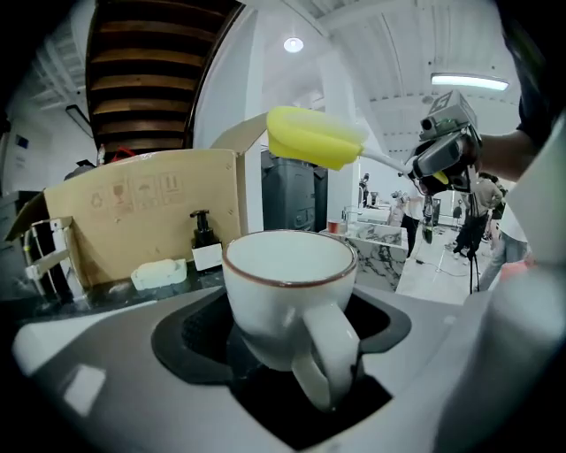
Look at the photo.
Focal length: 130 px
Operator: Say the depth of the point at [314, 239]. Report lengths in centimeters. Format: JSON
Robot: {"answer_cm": 11.6}
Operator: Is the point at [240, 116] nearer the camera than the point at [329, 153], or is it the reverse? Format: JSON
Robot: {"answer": "point at [329, 153]"}
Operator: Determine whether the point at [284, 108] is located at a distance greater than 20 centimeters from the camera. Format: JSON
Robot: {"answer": false}
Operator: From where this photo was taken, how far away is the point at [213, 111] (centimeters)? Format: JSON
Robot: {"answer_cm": 88.3}
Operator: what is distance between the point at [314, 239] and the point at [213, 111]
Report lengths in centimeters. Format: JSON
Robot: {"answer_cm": 139.2}
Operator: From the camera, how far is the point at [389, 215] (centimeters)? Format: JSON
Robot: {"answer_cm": 149.0}
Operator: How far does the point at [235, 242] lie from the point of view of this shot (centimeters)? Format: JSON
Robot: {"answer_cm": 10.4}
